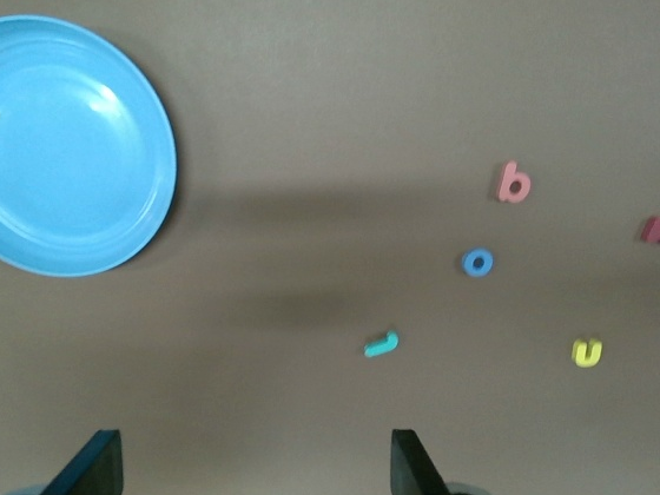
| L/R offset from the fingertips to the blue plate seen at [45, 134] (inches) | 7 left |
| up-down alignment to the blue plate, tool frame (inches) | 6 up |
